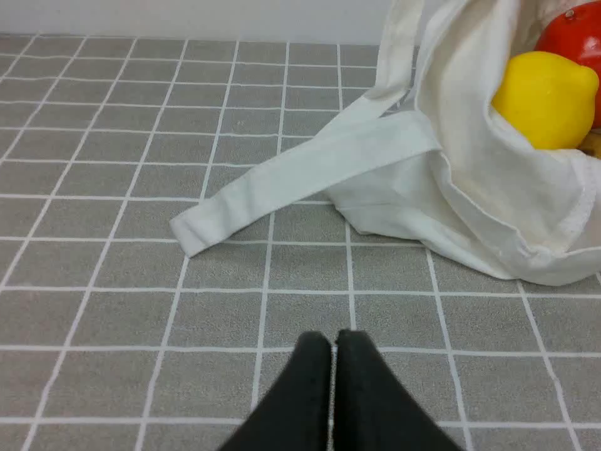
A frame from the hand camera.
Question: whether the point at 178,176 is farther from the viewer than the point at 32,280
Answer: yes

Question: Is the point at 511,64 less than 0.17 m away from where the picture was taken?
Answer: no

Question: Camera-to-point at 67,425 range?
Answer: about 0.243 m

Question: Please tell me the depth of the point at 370,252 as seen from the camera.
Answer: about 0.323 m

Question: Please report the distance between the lens and the point at 189,216.
Answer: about 0.313 m

Question: Distance, the point at 189,216 to the point at 67,425?
Answer: about 0.120 m

Question: distance from camera to the point at 168,108?
Answer: about 0.433 m

Question: So how far is the point at 511,64 from the point at 178,176?
Answer: about 0.211 m

